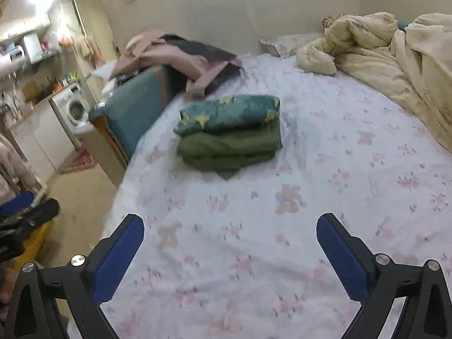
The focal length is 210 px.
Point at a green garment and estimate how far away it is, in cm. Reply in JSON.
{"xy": [235, 111], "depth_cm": 52.4}
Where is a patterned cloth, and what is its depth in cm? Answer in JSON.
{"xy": [230, 278], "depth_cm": 29.8}
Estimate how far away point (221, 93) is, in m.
0.953
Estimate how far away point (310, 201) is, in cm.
38.4
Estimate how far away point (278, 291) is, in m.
0.263
